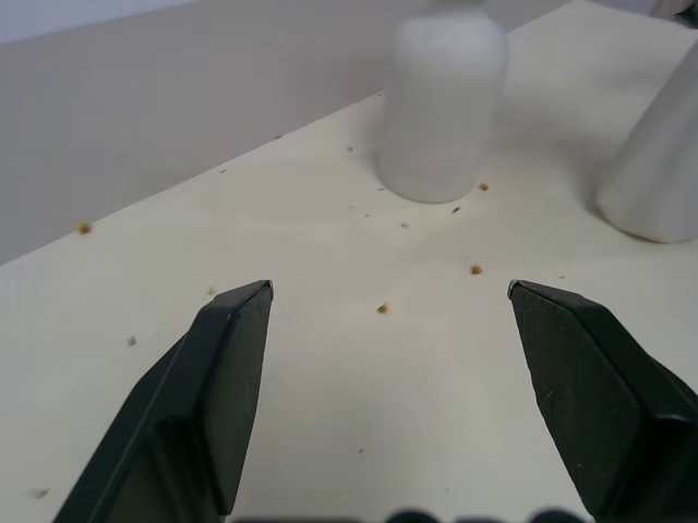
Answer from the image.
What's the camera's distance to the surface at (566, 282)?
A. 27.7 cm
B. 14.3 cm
A.
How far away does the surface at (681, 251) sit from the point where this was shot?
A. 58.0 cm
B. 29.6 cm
B.
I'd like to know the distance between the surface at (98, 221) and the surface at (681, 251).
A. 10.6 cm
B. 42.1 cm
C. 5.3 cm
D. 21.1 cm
B.
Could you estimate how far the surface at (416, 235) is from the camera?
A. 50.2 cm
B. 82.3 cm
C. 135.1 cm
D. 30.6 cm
D.
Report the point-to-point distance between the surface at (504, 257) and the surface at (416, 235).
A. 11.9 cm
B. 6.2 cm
B.
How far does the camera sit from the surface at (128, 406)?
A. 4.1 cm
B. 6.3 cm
B.
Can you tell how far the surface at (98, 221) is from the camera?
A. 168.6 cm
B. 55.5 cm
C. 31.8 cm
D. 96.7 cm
C.
